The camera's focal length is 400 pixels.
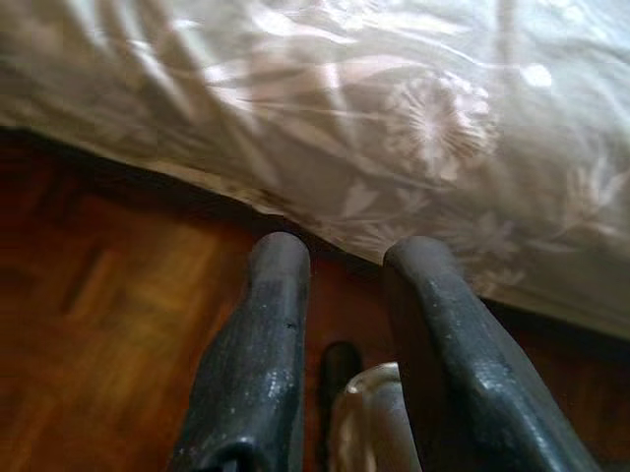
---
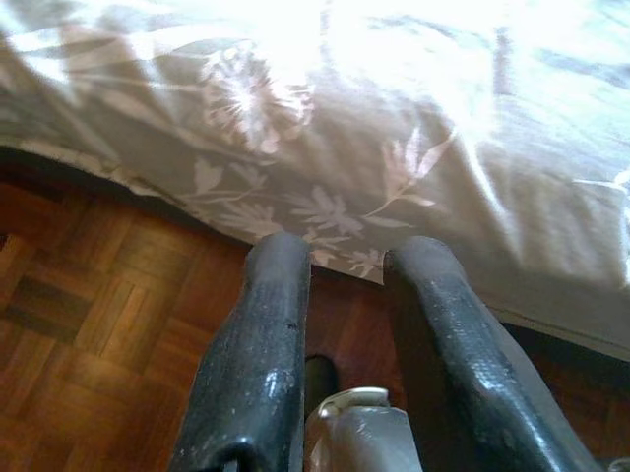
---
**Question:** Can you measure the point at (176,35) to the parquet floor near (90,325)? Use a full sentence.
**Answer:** The distance separating the point at (176,35) and the parquet floor near (90,325) is roughly 21.8 in.

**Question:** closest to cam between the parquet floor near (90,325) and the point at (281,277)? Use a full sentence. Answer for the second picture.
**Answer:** Between the point at (281,277) and the parquet floor near (90,325), the nearer to the camera turns out to be the point at (281,277).

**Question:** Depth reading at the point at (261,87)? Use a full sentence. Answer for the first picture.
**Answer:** From where the picture was taken, the point at (261,87) is about 12.0 in away.

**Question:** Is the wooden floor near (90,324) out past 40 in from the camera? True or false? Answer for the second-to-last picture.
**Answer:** False.

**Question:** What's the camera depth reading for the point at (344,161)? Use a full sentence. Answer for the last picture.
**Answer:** The distance between the lens and the point at (344,161) is 11.6 in.

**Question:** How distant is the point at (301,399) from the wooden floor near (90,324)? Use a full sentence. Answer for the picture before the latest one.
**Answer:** As the crow flies, the wooden floor near (90,324) to the point at (301,399) is 29.8 in.

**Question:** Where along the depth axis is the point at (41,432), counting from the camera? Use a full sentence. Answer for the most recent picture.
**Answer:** Seen from the camera, the point at (41,432) lies at a depth of 24.8 in.

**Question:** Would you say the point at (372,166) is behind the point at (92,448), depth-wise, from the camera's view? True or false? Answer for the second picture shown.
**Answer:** False.

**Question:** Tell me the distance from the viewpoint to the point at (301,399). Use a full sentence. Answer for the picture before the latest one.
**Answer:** The point at (301,399) has a depth from the camera of 2.5 in.

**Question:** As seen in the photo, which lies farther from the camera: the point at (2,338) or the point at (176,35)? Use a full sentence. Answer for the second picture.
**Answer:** Of the point at (2,338) and the point at (176,35), the one sitting further away is the point at (2,338).

